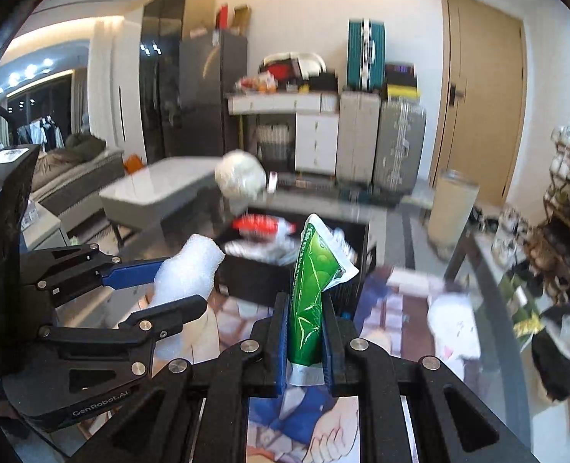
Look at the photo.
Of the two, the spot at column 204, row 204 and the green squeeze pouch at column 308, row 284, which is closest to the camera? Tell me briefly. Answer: Closer: the green squeeze pouch at column 308, row 284
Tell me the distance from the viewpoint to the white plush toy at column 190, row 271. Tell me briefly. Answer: Approximately 14.4 centimetres.
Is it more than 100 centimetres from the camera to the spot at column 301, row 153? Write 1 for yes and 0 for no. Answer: 1
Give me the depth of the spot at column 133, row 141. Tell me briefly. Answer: 249.6 centimetres, roughly.
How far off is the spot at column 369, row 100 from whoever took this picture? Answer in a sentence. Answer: That's 141.5 centimetres.
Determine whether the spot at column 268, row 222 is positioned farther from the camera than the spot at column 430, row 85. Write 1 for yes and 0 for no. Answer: 0
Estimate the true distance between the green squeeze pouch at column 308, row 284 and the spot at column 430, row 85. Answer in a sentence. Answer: My estimate is 226.0 centimetres.
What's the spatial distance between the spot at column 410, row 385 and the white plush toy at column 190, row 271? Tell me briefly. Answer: About 13.7 centimetres.
